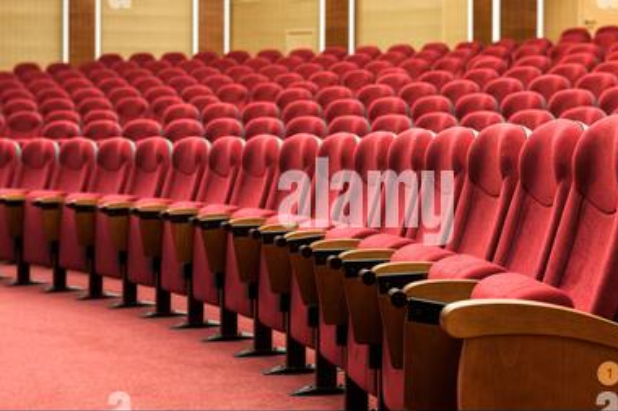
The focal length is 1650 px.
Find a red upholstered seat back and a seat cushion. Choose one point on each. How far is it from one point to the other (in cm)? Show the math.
Red upholstered seat back: at (613, 220), depth ≈ 436.4 cm
Seat cushion: at (519, 289), depth ≈ 416.7 cm
Offset in the image plane ≈ 32.1 cm
Depth offset = 436.4 − 416.7 = 19.7 cm
Distance = √(offset in the image plane² + depth offset²) = √(32.1² + 19.7²) = 37.7 cm
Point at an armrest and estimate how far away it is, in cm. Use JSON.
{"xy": [540, 356], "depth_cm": 394.4}
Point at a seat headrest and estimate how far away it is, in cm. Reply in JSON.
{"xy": [613, 158], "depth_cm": 435.8}
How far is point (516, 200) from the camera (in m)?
5.30
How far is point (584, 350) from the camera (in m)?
3.98
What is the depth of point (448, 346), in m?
4.22
